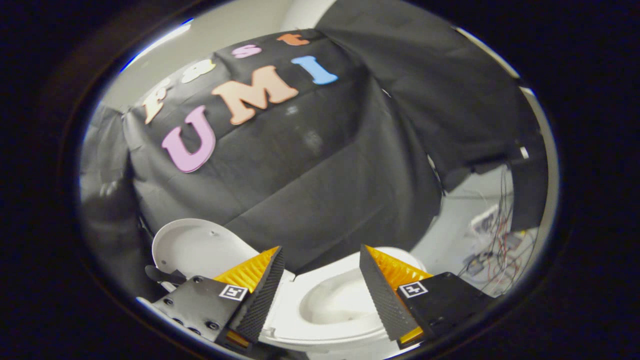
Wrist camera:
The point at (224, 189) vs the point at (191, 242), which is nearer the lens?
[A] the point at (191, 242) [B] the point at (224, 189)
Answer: A
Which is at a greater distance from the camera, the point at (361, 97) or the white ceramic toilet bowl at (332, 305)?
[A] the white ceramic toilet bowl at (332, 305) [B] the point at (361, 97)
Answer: B
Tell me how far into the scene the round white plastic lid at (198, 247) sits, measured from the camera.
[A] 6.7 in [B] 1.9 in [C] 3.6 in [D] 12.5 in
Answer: D
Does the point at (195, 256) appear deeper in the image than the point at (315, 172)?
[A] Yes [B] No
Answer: B
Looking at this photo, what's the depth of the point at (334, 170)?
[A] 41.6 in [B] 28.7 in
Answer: B
